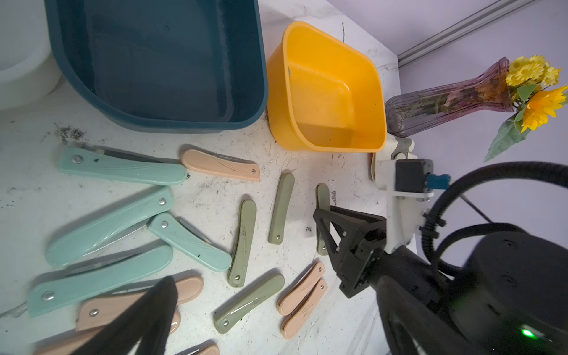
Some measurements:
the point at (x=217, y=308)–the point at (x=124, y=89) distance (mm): 240
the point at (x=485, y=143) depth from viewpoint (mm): 505
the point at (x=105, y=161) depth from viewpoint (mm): 178
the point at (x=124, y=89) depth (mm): 194
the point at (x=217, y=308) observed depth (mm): 231
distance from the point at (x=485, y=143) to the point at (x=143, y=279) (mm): 745
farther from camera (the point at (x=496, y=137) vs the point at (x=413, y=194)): point at (x=496, y=137)
